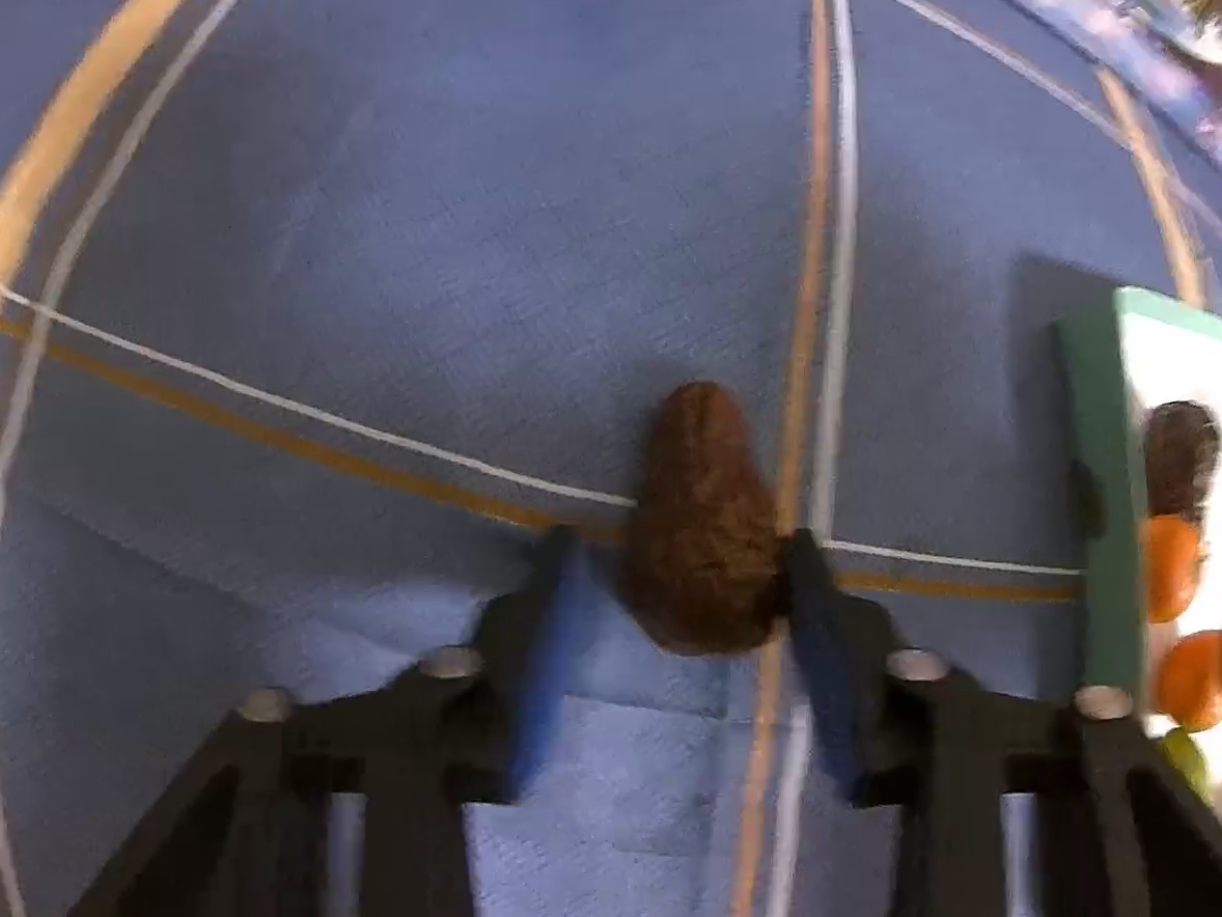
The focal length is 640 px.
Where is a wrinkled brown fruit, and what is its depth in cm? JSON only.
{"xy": [701, 579], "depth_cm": 10.9}
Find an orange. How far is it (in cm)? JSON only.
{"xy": [1179, 682], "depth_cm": 15.1}
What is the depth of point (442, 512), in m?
0.12
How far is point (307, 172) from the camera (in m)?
0.13
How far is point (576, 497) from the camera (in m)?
0.13
